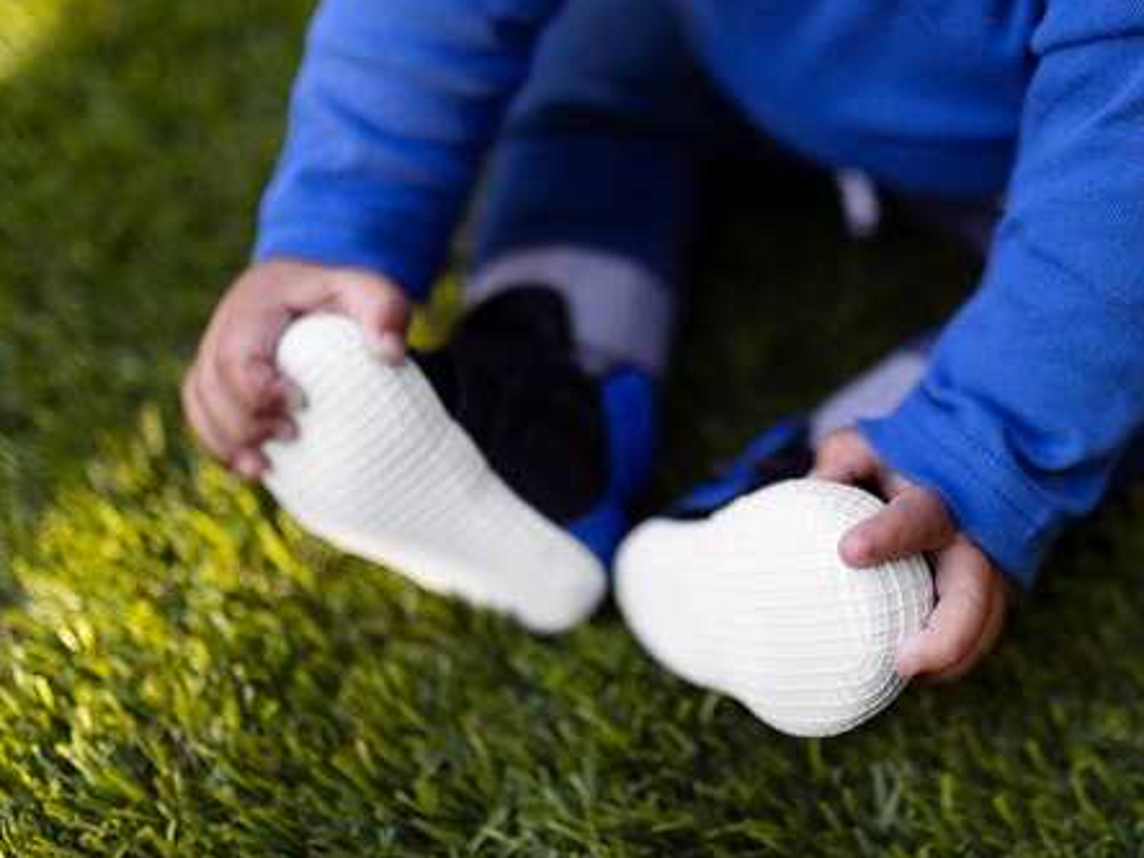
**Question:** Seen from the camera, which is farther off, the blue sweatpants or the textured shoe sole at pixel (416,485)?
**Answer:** The blue sweatpants.

